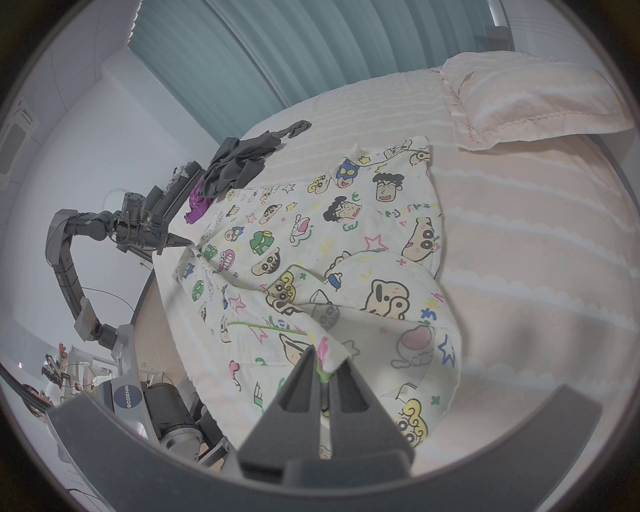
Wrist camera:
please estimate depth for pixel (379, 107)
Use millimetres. approximately 378 millimetres
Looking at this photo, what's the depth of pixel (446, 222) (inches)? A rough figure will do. approximately 6 inches
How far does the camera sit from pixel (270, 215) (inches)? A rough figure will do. approximately 12 inches
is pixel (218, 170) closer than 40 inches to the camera yep
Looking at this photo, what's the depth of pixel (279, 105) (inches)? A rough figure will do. approximately 52 inches
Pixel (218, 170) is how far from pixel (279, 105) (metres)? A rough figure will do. approximately 1.39 metres
